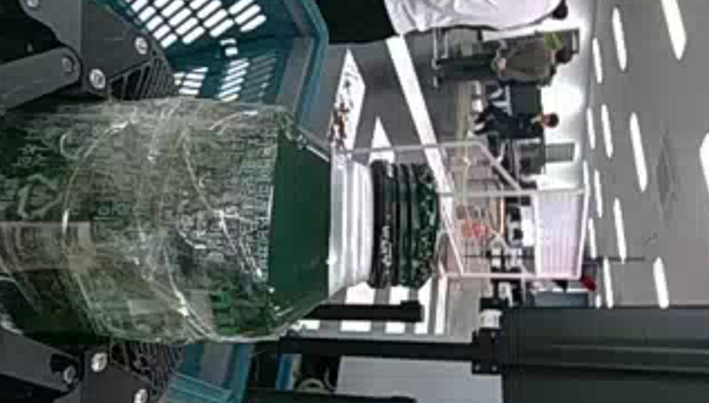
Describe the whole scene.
The photo is turned on its side and shows a green bottle-like container with a clear, crinkled wrapper and a dark ridged cap between black gripper parts. A teal plastic basket with holes is behind it. Further back is a bright room with people, a clear-sided frame and rows of ceiling lights.
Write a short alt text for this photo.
Sideways view of a gripper in a busy room
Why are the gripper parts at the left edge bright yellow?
They aren't yellow; they're black.
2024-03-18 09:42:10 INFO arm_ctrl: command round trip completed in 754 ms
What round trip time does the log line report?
754 ms
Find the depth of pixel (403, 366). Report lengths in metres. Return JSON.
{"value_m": 2.10}
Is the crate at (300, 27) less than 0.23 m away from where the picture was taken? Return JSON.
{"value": false}
